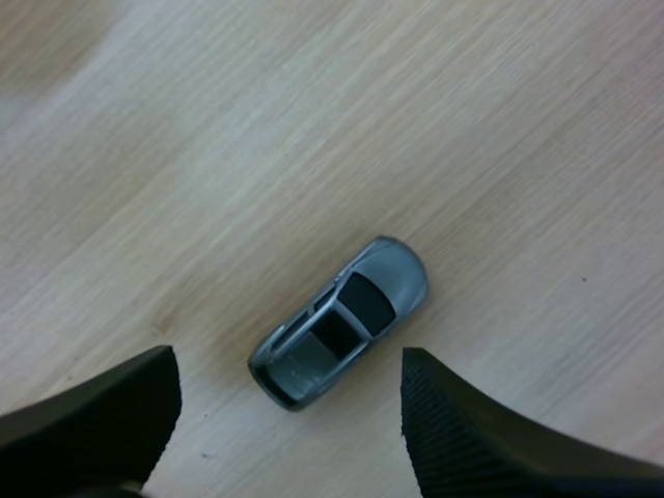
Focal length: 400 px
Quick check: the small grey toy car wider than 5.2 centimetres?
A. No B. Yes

A

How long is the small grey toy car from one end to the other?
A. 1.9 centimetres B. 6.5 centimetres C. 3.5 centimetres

B

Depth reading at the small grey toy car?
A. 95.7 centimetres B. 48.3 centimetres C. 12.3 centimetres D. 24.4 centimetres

C

